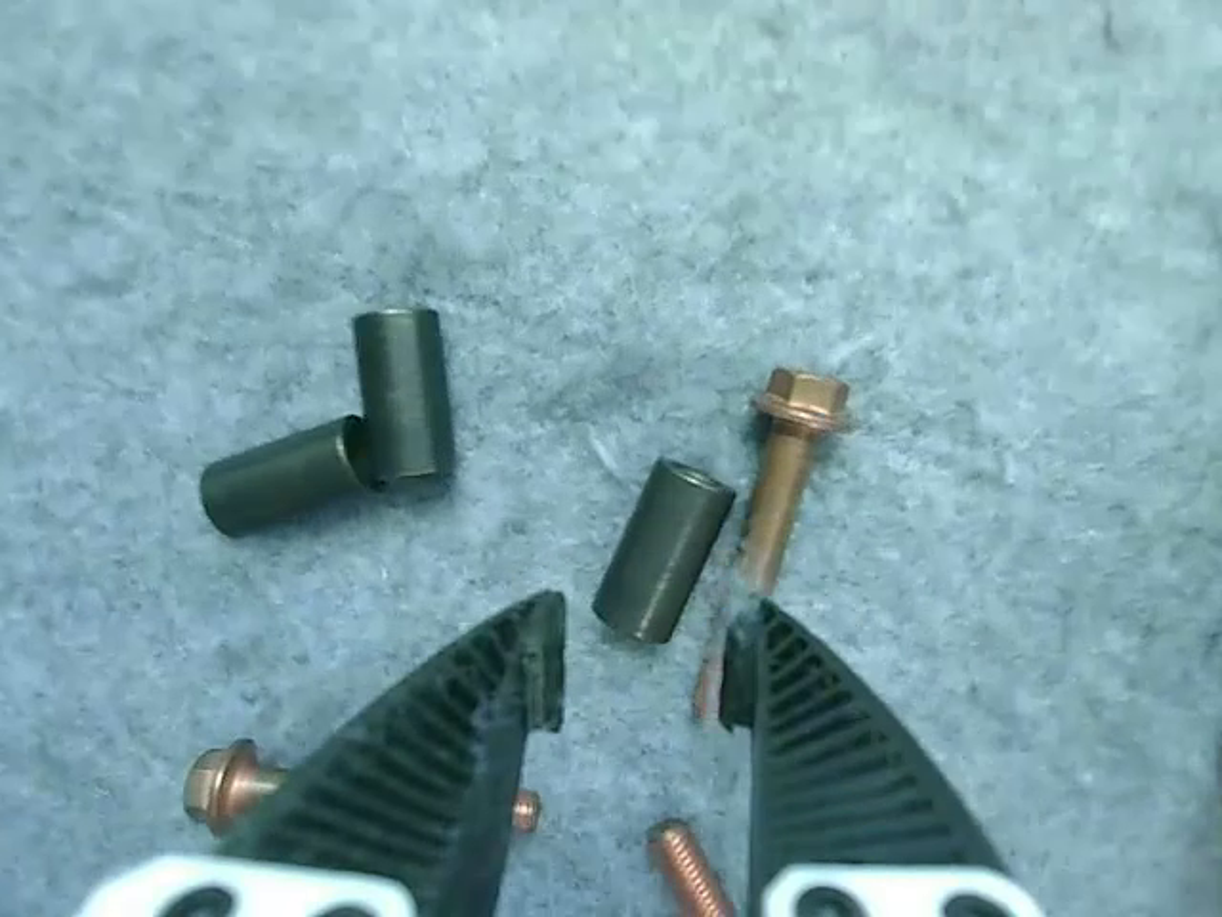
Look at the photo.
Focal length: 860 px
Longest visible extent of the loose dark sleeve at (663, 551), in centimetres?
3.6 centimetres
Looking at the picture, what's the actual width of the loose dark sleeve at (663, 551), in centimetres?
1.7 centimetres
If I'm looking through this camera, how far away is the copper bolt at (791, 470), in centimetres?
16.8 centimetres
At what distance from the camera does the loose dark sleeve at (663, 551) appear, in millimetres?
168 millimetres
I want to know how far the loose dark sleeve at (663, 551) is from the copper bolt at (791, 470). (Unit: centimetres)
2.9 centimetres
